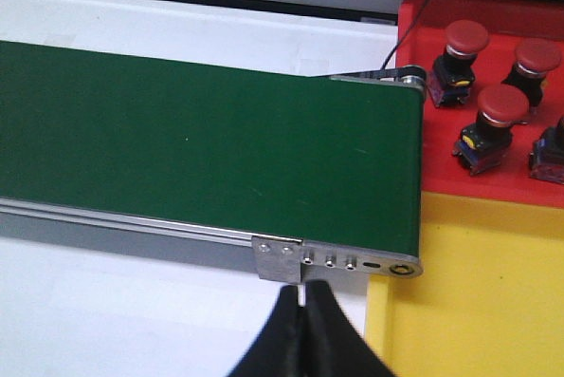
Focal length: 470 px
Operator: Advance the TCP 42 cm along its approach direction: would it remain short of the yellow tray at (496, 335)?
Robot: no
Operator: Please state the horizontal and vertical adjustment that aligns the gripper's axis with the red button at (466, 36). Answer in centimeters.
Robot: right 13.6 and up 5.4
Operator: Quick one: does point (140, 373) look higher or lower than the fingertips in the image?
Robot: lower
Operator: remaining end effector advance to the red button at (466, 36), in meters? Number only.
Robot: 0.322
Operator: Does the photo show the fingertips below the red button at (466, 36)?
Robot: yes
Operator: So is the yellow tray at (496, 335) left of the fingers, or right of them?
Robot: right
